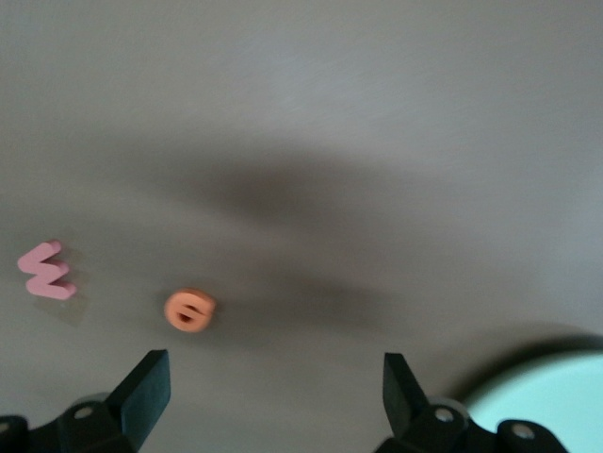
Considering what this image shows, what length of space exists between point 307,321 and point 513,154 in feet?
0.498

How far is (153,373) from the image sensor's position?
13.3 cm

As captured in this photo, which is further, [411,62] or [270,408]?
[270,408]

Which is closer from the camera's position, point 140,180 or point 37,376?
point 140,180

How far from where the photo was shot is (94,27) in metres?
0.188

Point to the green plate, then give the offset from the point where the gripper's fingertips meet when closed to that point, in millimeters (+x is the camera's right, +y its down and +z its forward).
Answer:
(555, 407), offset (171, 54, 66)

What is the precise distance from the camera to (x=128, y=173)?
20.5cm

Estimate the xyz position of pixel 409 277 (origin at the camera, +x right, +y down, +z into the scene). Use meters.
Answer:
(0.063, 0.030, 0.216)

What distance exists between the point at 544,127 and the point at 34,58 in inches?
10.86

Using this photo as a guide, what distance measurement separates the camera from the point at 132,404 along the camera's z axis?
117mm

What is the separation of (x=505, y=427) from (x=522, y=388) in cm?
15.4

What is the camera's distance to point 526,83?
191 mm

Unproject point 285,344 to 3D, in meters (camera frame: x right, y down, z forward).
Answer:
(-0.011, 0.073, 0.228)

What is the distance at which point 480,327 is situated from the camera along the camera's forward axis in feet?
0.729

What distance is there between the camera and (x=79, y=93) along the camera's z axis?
196 mm

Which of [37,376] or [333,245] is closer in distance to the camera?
[333,245]

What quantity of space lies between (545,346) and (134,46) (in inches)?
11.61

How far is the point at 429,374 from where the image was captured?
0.230 meters
